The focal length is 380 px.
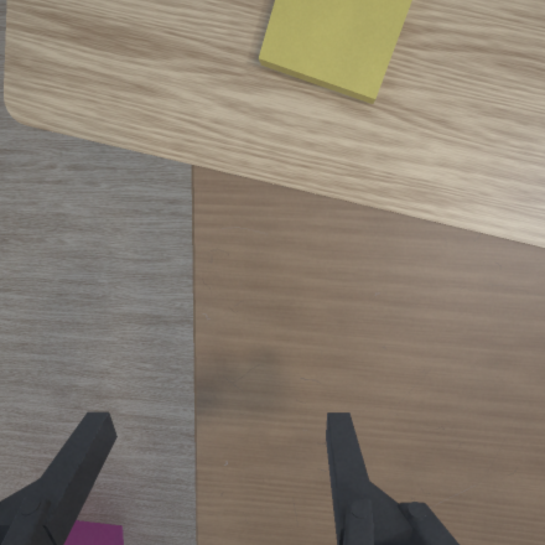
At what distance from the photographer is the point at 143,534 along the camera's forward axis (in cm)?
126.4

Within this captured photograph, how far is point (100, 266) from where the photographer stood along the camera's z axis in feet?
3.690

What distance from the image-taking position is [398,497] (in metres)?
0.205

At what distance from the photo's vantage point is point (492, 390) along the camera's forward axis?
18.9 cm

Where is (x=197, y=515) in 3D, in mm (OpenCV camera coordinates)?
(-46, 151, 223)

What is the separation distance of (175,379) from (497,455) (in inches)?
42.35

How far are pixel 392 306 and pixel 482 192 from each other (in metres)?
0.066

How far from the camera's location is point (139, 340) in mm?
1147

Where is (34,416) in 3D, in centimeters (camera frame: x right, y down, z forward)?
(-79.2, 48.3, 123.6)

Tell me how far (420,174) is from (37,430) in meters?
1.485

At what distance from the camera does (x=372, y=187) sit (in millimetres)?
180

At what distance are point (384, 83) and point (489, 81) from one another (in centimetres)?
4.5

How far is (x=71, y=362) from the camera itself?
118.7cm

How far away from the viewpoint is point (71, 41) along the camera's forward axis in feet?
0.612
